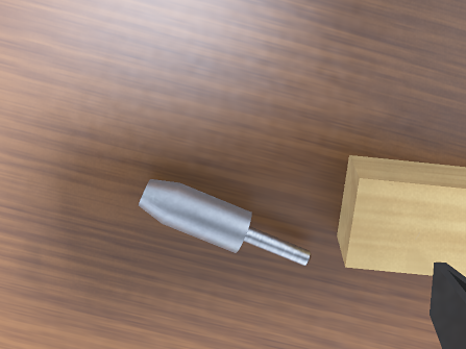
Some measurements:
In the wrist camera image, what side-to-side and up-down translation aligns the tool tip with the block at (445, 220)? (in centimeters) right 5.4 and up 0.6
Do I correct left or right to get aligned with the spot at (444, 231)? right
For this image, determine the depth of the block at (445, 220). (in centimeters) 12.1
